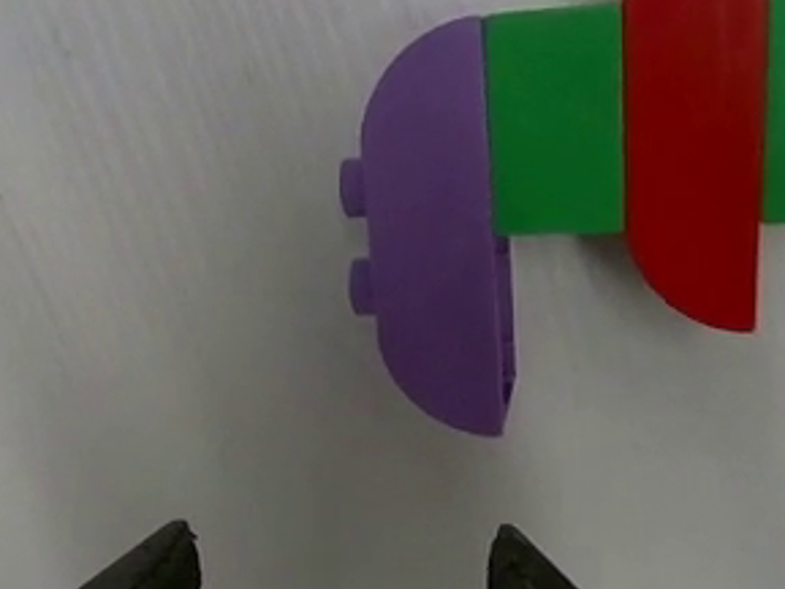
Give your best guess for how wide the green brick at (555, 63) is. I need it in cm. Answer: Approximately 1.9 centimeters.
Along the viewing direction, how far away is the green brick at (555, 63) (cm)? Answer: Approximately 15.1 centimeters.
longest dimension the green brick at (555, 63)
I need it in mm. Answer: Approximately 31 millimeters.
